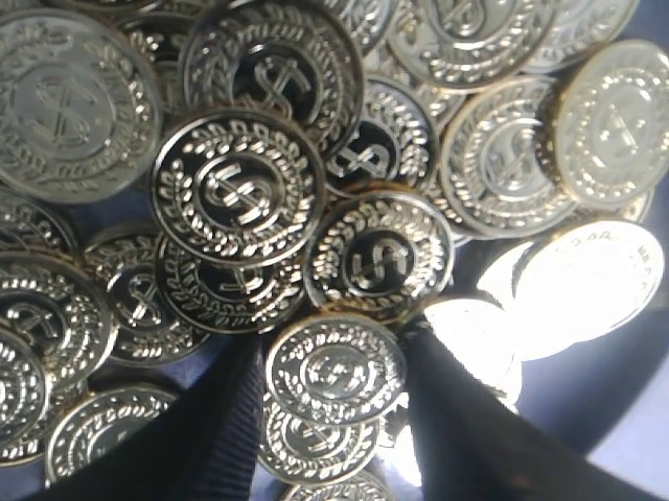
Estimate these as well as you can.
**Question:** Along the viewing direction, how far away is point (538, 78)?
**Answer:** 99 mm

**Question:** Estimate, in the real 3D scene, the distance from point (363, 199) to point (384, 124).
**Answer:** 15 mm

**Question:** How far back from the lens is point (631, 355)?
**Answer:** 134 mm

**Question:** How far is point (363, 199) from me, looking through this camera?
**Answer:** 103 mm

